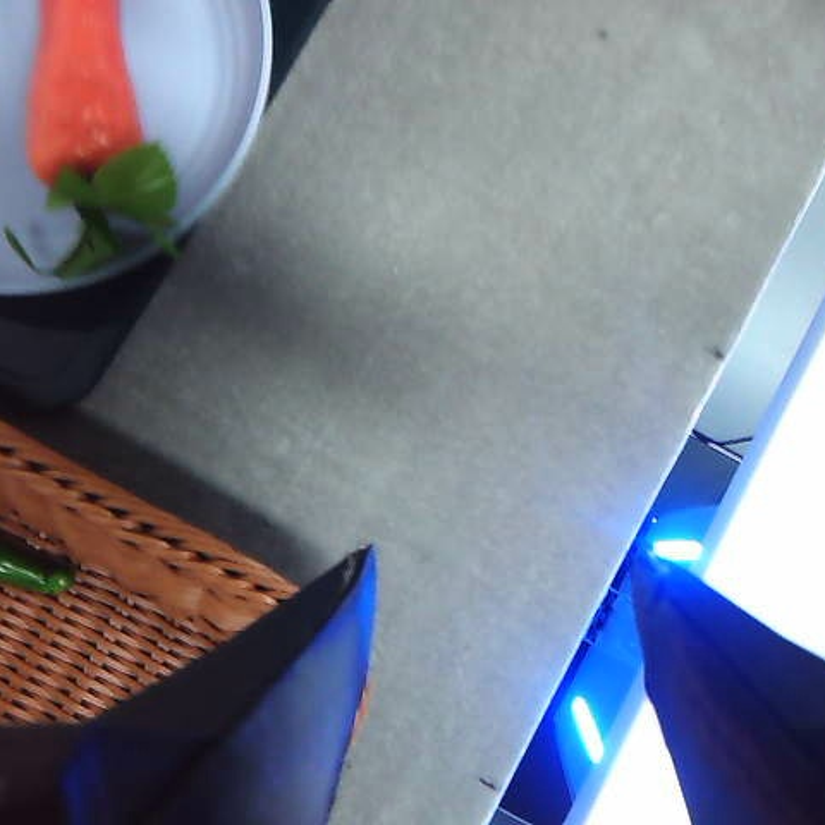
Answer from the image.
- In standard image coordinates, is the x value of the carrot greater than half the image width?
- no
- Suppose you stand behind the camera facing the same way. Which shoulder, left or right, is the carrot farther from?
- right
